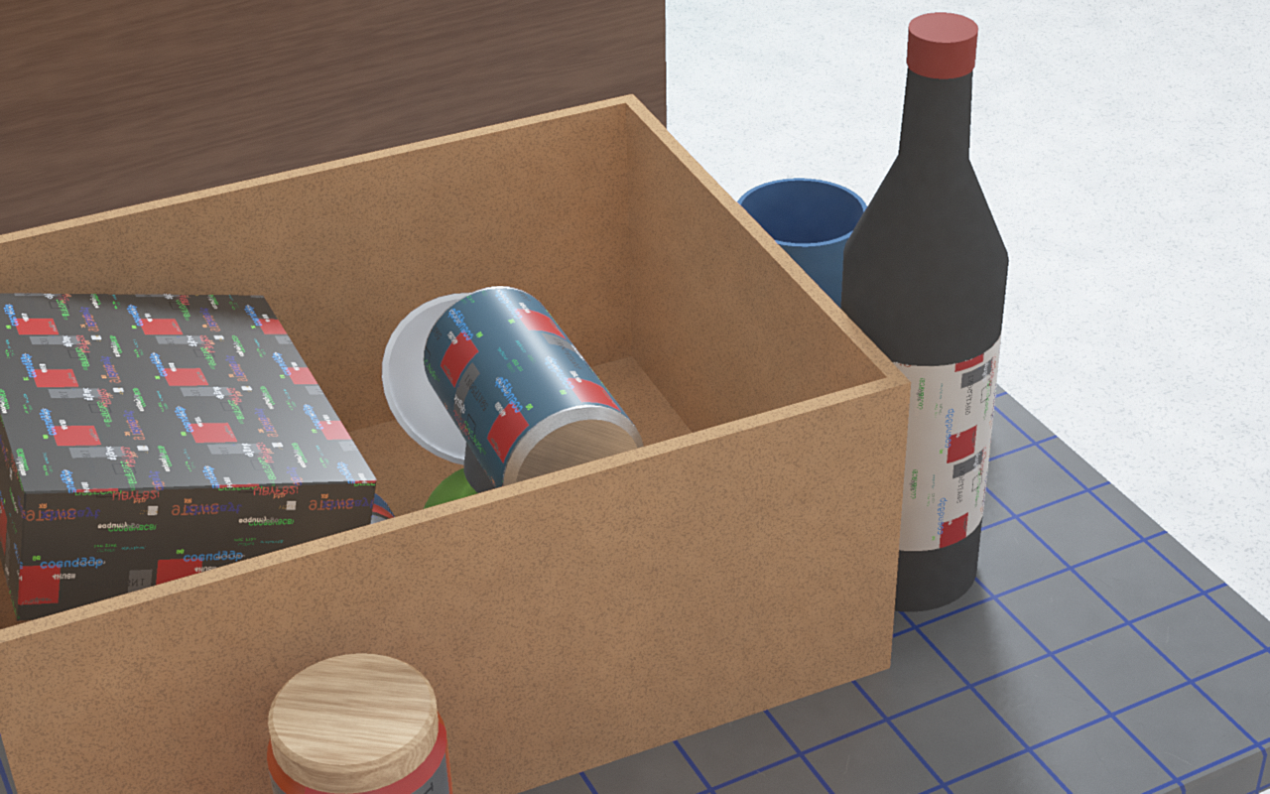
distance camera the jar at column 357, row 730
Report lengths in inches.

29.9

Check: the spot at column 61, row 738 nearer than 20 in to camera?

no

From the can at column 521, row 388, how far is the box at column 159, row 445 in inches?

6.2

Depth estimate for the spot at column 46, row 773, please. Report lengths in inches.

31.6

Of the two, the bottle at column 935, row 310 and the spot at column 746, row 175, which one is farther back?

spot at column 746, row 175

